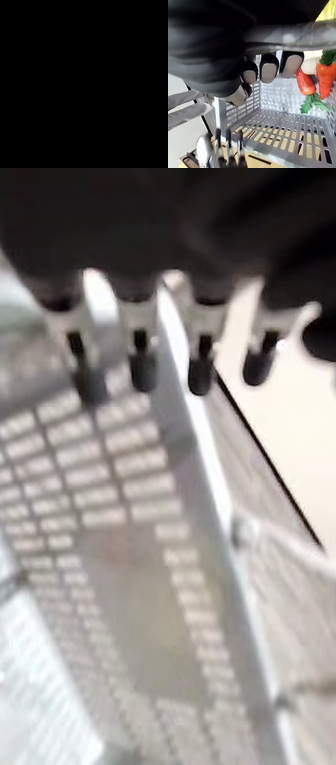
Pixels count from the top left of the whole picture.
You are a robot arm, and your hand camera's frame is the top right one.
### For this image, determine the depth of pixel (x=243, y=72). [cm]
About 9.8 centimetres from the camera.

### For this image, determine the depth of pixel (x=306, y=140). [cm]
About 24.1 centimetres from the camera.

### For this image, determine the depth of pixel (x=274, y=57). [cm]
About 9.2 centimetres from the camera.

